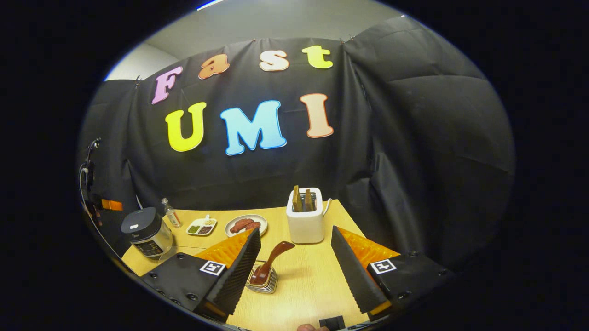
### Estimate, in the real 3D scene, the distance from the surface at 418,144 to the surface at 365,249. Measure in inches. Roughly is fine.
About 28 inches.

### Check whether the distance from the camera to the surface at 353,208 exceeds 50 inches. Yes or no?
No

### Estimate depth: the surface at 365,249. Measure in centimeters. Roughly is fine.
9 centimeters from the camera.

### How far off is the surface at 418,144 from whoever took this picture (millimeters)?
Looks like 516 millimeters.

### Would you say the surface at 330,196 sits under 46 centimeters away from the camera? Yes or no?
No

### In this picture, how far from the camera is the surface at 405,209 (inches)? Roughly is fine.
Somewhere near 24 inches.

